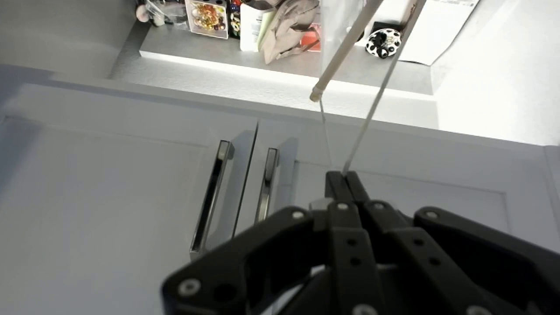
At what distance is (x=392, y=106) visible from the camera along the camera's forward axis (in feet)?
2.904

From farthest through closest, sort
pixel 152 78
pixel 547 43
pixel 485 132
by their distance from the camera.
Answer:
1. pixel 152 78
2. pixel 485 132
3. pixel 547 43

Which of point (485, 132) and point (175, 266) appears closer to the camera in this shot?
point (175, 266)

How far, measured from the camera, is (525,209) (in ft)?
1.335

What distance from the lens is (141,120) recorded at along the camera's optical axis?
435mm

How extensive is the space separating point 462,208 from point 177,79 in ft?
2.469

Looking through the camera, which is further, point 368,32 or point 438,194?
point 368,32

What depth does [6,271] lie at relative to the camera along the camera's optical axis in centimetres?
34.1

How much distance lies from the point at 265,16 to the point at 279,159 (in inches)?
18.90

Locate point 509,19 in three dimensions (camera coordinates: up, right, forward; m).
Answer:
(0.264, 0.432, 0.613)

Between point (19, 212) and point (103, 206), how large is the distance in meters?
0.094

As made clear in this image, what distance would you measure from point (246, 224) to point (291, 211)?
10.18 inches

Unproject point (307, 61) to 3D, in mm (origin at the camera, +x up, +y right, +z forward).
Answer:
(273, 70, 909)

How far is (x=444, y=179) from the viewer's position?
16.57 inches

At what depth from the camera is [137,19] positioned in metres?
0.930

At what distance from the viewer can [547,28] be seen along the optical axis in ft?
1.683

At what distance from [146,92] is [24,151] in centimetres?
16.6

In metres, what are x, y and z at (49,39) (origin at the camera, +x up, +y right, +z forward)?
(0.224, -0.441, 0.607)

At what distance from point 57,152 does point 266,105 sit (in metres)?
0.277

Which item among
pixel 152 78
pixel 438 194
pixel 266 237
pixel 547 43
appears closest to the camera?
pixel 266 237

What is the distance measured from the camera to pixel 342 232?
103mm

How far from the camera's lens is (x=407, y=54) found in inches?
35.94

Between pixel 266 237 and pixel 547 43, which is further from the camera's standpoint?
pixel 547 43
